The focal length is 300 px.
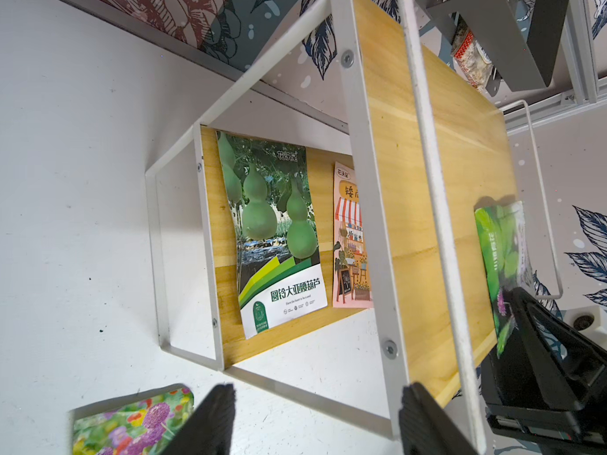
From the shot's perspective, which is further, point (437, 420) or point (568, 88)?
point (568, 88)

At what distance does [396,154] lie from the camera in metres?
0.146

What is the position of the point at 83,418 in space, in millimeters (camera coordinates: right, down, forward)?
(-221, 180, 313)

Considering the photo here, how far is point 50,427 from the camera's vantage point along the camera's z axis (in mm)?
301

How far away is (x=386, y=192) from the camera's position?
13.6 cm

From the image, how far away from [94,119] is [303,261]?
297mm

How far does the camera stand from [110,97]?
37.6cm

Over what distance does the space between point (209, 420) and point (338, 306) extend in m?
0.227

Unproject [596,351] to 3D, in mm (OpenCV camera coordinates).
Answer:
(218, 86, 210)

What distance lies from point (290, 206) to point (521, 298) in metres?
0.203

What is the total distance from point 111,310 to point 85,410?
9.3 cm

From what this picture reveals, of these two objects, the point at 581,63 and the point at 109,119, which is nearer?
the point at 109,119

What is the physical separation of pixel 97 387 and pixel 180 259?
0.500 feet

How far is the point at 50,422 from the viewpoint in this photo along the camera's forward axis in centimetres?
30.1

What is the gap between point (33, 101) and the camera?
328 mm

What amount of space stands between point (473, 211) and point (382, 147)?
112mm

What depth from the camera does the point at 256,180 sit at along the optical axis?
26.0 cm

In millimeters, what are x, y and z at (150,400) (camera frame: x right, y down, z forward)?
(-173, 184, 349)

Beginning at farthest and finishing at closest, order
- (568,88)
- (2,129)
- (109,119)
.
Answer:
1. (568,88)
2. (109,119)
3. (2,129)

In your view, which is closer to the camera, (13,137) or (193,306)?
(13,137)

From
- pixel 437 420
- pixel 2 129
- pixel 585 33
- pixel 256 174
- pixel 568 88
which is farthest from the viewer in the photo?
pixel 568 88

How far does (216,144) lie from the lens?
0.253 metres

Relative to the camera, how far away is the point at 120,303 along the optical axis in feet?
1.154
